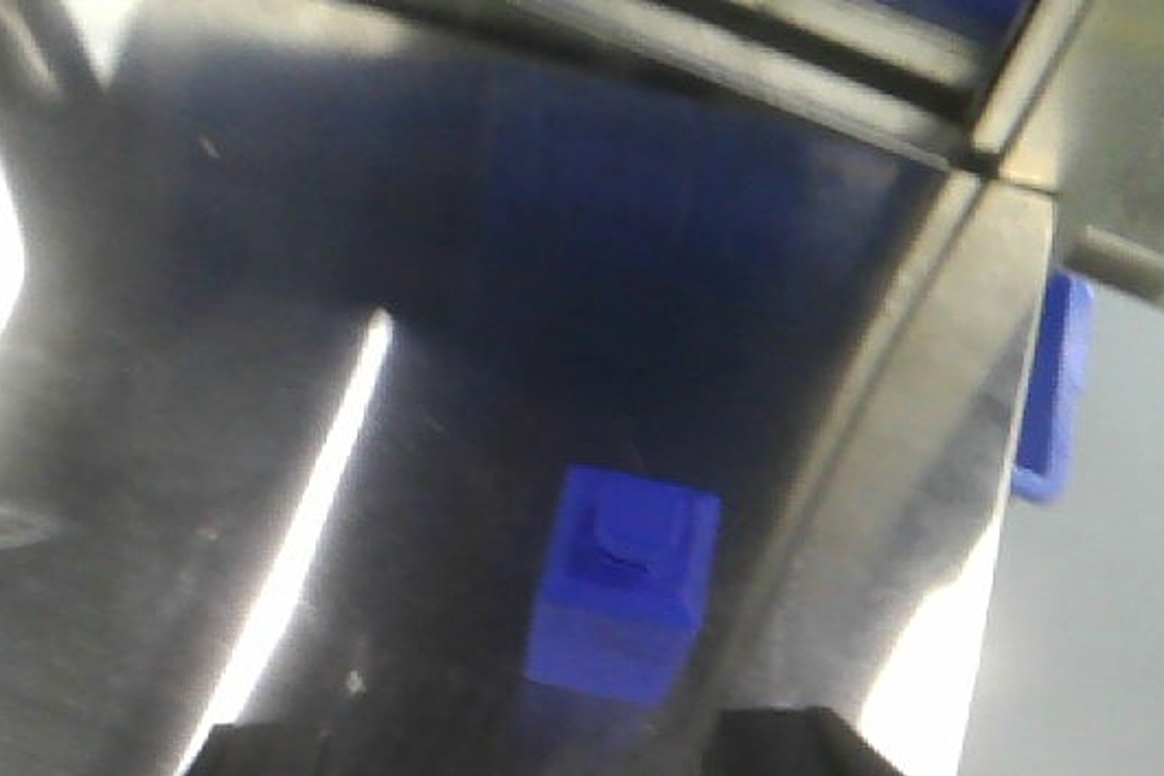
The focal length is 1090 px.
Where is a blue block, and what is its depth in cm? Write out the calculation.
Position in the image: (625, 582)
Opposite edges: (547, 570), (705, 606)
Apparent size = √((705 - 547)² + (606 - 570)²) = 162 px
Real size ≈ 4.7 cm
Depth = focal length × real size / apparent size = 1090 × 4.7 / 162 = 31.6 cm
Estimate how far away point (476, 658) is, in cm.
36.9
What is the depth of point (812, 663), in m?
0.38
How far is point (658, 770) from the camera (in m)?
0.35
